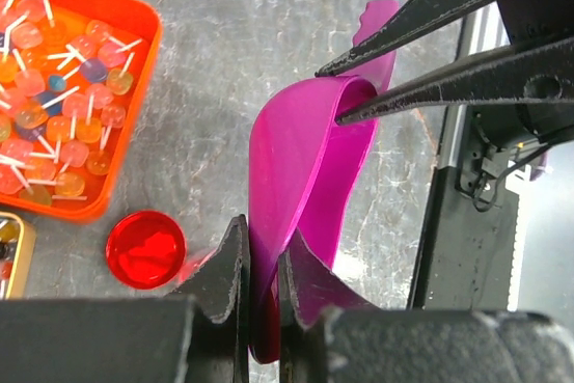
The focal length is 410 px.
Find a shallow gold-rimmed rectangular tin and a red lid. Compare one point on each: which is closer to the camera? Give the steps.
Shallow gold-rimmed rectangular tin: at (27, 233), depth ~ 28.9 cm
Red lid: at (146, 241), depth ~ 34.6 cm
Depths: 28.9 < 34.6
Closer: shallow gold-rimmed rectangular tin
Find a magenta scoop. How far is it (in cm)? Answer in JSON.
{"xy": [305, 158], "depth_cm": 12.5}
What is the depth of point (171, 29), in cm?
40.1
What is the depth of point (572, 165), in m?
0.569
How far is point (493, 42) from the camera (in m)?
0.558
